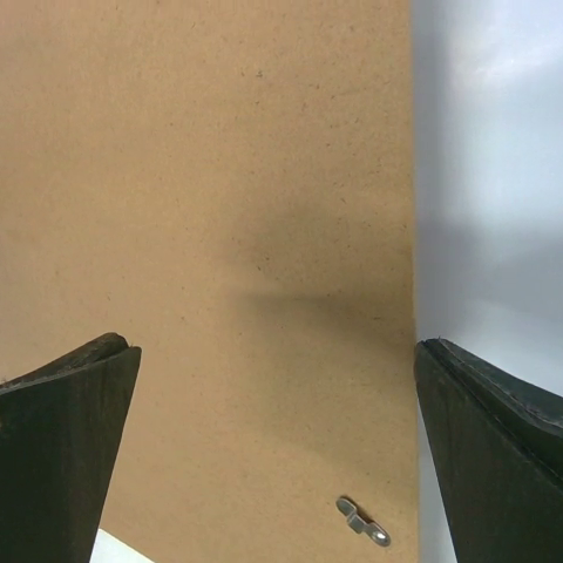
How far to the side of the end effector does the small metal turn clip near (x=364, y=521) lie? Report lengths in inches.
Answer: Right 1.4 inches
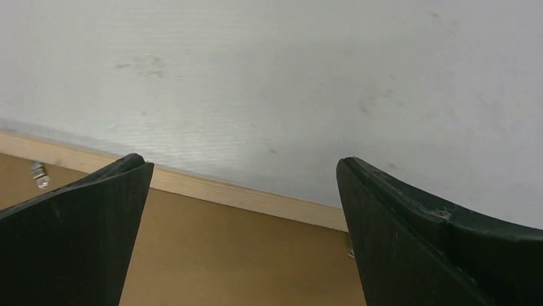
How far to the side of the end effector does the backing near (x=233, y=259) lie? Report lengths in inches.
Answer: Left 0.3 inches
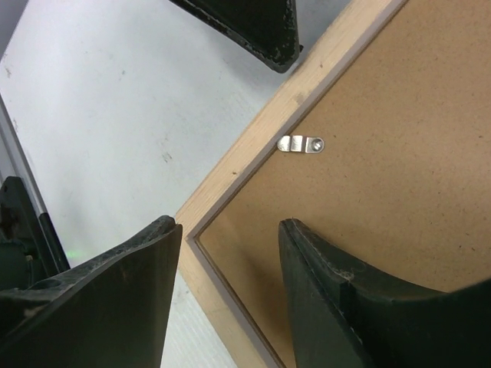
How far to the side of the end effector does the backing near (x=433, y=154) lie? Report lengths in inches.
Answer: Right 3.1 inches
